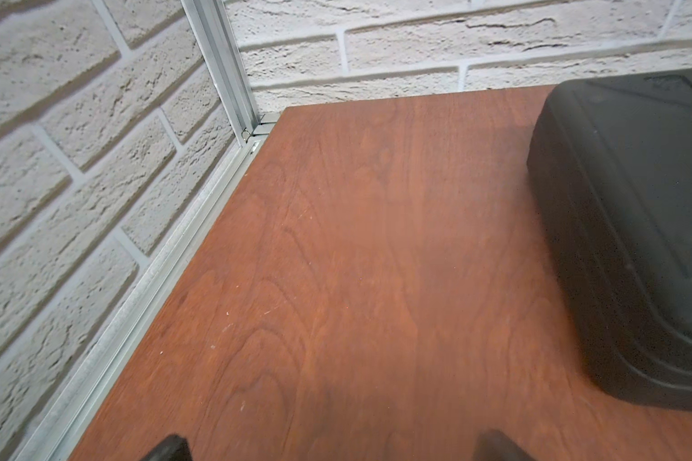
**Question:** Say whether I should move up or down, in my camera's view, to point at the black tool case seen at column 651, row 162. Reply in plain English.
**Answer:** Up, in the camera frame.

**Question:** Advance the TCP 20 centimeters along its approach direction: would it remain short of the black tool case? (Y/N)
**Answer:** N

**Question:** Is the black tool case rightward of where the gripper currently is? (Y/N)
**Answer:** Y

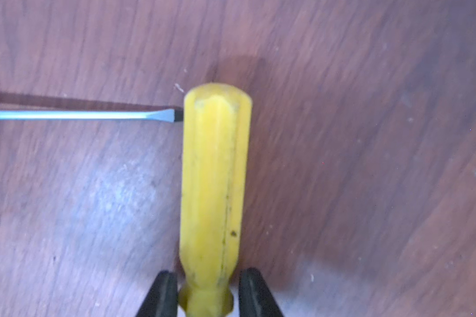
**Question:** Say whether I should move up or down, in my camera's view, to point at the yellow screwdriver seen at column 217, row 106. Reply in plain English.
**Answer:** Up, in the camera frame.

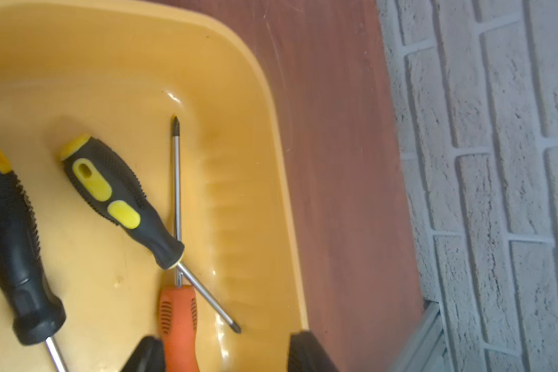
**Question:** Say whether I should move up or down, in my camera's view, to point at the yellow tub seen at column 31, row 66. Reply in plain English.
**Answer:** Up, in the camera frame.

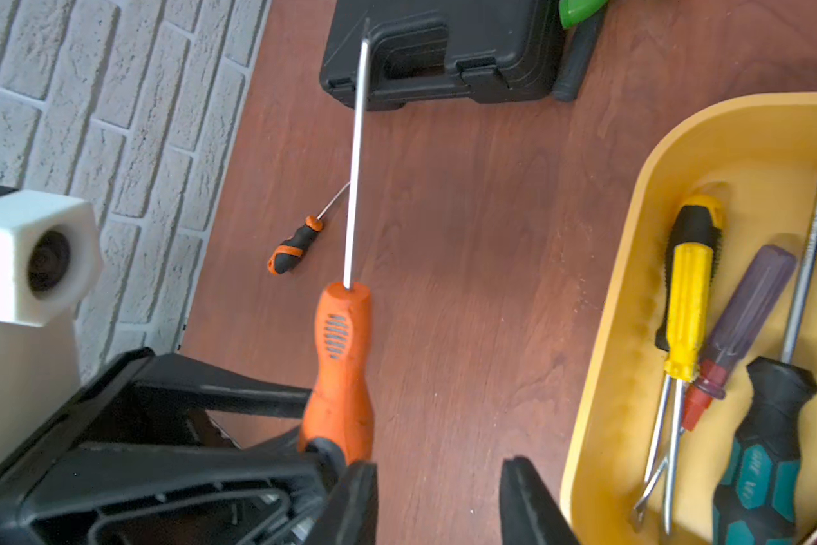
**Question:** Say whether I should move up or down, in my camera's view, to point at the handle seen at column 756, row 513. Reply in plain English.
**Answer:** Down, in the camera frame.

